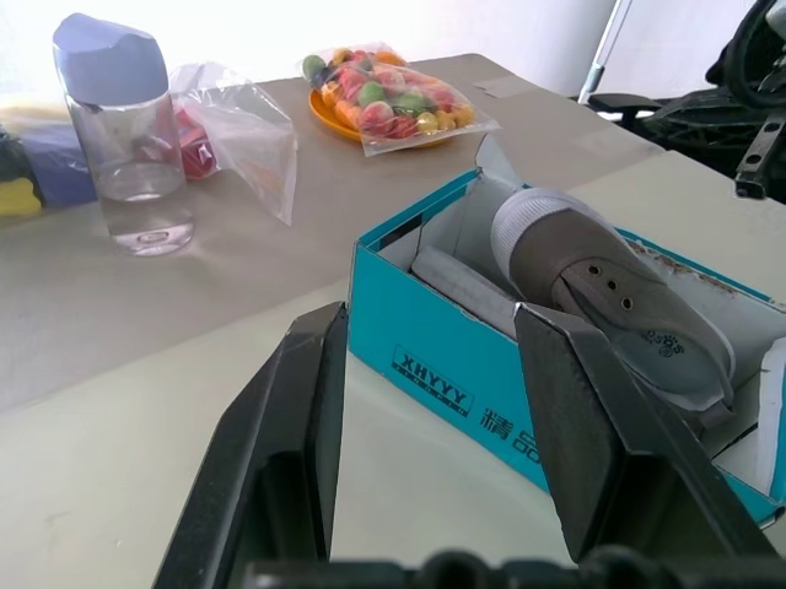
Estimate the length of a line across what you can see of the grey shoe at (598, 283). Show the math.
Physical size ≈ 14.4 cm
Edge pixels: (499, 209), (730, 382)
Size in the image = √((730 − 499)² + (382 − 209)²) = 289 px
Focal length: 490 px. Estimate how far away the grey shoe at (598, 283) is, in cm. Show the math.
Depth = focal length × physical size / size in the image = 490 × 14.4 / 289 = 24.4 cm
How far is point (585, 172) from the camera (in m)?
0.564
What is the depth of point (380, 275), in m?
0.255
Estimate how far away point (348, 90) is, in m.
0.537
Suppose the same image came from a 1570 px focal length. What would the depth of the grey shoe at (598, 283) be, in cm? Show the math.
Depth = focal length × physical size / size in the image = 1570 × 14.4 / 289 = 78.2 cm
